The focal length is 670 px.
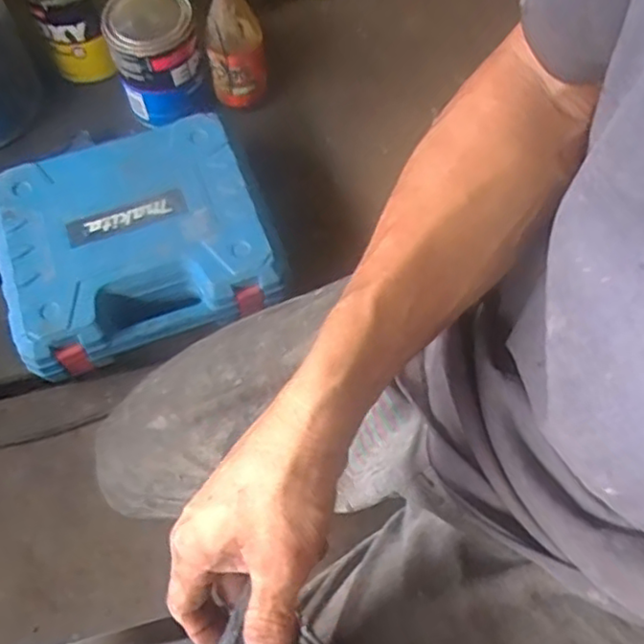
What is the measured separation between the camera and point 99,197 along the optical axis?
69.7 centimetres

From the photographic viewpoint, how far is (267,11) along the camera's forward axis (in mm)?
911

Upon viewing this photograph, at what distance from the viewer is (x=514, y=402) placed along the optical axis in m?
0.367

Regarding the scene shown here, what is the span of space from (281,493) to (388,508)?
7.48 inches

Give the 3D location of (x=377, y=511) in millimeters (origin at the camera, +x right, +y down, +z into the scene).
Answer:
(39, 133, 465)

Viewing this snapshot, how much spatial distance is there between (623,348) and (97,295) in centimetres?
49.7

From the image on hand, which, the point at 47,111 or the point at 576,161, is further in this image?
the point at 47,111

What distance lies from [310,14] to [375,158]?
0.244 metres

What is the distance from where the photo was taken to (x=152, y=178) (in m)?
0.707

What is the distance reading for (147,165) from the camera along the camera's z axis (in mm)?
710

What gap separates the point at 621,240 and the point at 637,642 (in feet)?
0.678

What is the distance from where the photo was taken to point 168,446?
1.723 feet

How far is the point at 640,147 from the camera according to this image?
28.1 cm

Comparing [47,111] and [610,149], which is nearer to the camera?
[610,149]

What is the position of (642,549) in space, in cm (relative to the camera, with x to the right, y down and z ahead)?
(15.7, 11.2, 32.8)

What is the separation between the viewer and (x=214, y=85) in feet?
2.653

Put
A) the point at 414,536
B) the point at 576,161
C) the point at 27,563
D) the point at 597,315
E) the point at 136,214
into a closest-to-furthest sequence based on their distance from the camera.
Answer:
the point at 597,315, the point at 576,161, the point at 414,536, the point at 27,563, the point at 136,214

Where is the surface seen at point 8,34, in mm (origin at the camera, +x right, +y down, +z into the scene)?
(-374, -340, 810)

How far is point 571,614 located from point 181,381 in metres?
0.324

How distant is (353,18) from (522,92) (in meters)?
0.632

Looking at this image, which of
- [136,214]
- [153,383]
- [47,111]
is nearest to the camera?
[153,383]

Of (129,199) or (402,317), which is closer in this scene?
(402,317)

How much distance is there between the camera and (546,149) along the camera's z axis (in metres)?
0.356
